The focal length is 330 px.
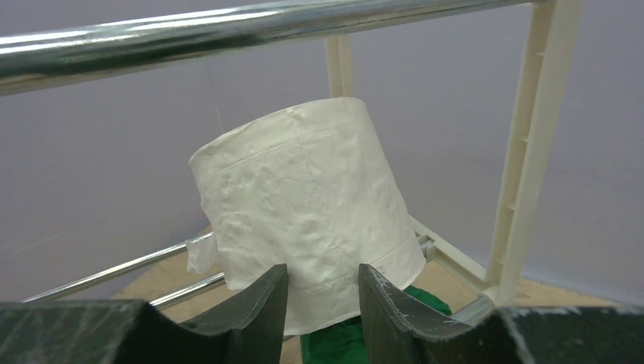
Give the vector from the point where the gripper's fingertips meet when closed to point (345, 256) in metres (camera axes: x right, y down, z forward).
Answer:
(0.010, -0.003, 0.009)

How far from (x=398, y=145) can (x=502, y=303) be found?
30.5cm

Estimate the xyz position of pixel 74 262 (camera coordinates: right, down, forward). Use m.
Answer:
(-0.362, 0.109, 0.464)

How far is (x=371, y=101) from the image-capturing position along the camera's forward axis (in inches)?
17.93

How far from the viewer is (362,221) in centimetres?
16.2

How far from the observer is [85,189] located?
1.519 feet

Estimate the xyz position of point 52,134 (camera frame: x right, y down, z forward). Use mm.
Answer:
(-356, -67, 420)

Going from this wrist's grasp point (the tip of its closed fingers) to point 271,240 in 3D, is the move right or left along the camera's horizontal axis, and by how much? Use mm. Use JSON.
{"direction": "left", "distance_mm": 24}

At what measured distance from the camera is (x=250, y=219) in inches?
6.12

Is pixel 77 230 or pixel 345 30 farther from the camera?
pixel 77 230

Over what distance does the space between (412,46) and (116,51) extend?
38.4 cm

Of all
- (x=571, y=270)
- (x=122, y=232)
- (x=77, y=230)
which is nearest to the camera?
(x=571, y=270)

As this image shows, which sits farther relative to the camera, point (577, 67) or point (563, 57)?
point (577, 67)

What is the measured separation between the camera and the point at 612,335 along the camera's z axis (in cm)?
3.1

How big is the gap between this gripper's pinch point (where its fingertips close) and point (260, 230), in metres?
0.034

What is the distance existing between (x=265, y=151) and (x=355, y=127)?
0.157 ft

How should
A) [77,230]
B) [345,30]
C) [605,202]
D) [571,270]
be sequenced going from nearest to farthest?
[345,30] < [605,202] < [571,270] < [77,230]

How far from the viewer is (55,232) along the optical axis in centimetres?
44.0

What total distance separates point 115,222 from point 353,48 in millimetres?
439

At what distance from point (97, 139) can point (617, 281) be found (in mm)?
710

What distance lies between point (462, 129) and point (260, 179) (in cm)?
33.2

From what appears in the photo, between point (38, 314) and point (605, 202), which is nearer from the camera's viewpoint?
point (38, 314)

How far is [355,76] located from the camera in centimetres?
44.9

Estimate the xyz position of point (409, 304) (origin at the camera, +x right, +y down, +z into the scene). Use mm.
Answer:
(22, 32, 90)

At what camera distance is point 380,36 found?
15.95 inches

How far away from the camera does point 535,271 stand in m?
0.446

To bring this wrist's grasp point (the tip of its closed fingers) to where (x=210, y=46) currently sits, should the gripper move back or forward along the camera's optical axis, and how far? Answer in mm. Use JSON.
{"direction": "back", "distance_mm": 74}
